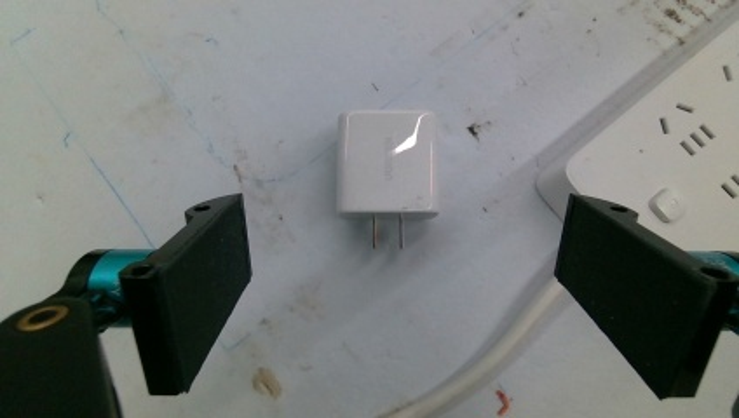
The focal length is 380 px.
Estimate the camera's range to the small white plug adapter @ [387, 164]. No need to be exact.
17 cm

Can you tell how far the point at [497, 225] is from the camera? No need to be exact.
20 cm

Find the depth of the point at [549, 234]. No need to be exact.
19 cm

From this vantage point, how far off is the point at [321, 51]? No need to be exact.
21 cm

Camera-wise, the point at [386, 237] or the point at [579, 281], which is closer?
The point at [579, 281]

